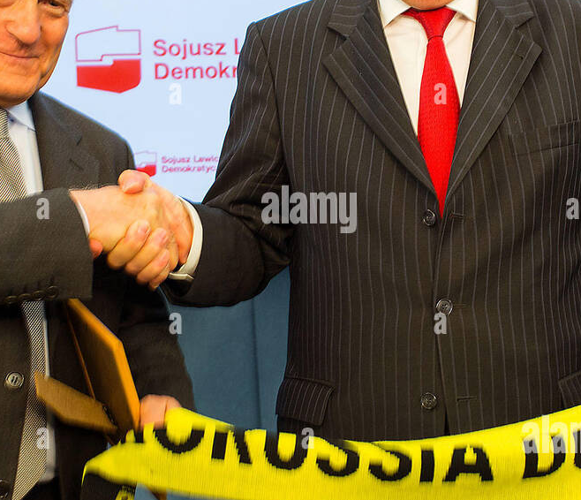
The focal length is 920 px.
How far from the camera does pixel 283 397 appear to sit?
1646mm

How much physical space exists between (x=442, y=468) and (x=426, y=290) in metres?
0.29

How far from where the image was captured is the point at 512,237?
1.52 m

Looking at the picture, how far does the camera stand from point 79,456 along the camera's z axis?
4.91 feet

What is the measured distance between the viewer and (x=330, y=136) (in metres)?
1.60

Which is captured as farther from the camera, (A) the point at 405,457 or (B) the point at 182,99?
(B) the point at 182,99

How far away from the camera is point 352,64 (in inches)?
63.9

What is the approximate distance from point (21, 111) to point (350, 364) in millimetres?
706

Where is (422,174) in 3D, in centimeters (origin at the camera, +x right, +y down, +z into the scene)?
(22, -12, 152)

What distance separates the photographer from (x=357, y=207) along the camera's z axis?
5.14 feet

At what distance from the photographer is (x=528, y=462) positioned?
1.48 m

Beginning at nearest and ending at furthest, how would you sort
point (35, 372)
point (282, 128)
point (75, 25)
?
1. point (35, 372)
2. point (282, 128)
3. point (75, 25)

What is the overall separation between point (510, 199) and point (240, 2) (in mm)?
1000

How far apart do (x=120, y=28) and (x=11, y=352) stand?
1.07 metres

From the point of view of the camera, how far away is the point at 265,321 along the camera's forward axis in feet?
7.46

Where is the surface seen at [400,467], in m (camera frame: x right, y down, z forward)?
(0.18, 0.35, 1.48)

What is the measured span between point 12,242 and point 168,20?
3.51 feet

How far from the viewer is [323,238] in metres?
1.60

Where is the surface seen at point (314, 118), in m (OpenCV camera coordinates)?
(0.04, -0.23, 1.62)

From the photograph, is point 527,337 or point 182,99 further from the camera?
point 182,99

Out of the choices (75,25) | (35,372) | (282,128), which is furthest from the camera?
(75,25)

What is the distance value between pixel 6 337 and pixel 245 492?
0.46 metres

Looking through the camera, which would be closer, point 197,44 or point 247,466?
point 247,466
